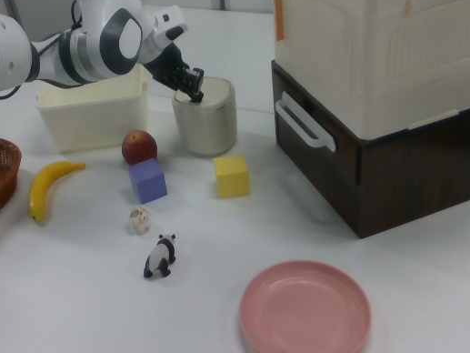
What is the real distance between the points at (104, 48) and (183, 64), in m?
0.222
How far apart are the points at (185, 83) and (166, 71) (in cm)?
7.4
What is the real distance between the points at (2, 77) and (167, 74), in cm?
40.3
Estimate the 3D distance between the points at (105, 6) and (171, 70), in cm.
20.1
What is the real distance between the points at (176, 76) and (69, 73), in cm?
23.4
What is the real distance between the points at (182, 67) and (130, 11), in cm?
17.2
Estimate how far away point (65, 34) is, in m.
0.941
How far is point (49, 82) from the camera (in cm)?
96.1
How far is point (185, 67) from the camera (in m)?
1.078
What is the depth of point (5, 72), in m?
0.707
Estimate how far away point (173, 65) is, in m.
1.054
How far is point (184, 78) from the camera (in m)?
1.092
